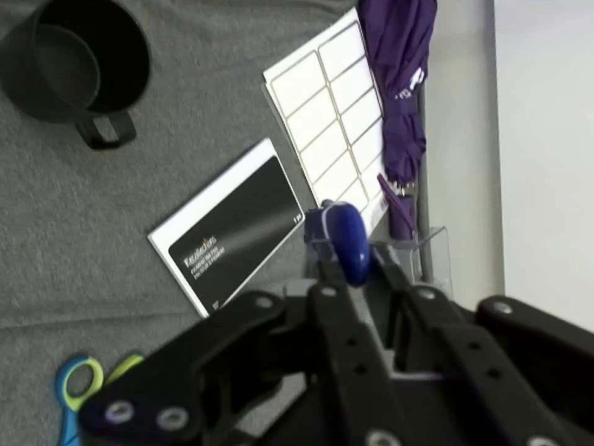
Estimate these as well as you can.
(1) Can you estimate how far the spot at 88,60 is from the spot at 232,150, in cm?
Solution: About 19.3 cm.
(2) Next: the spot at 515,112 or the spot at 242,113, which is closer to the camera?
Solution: The spot at 242,113.
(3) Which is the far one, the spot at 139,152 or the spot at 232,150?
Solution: The spot at 232,150.
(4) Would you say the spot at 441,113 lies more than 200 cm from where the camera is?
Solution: No.
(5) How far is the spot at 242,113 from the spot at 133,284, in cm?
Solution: About 23.4 cm.
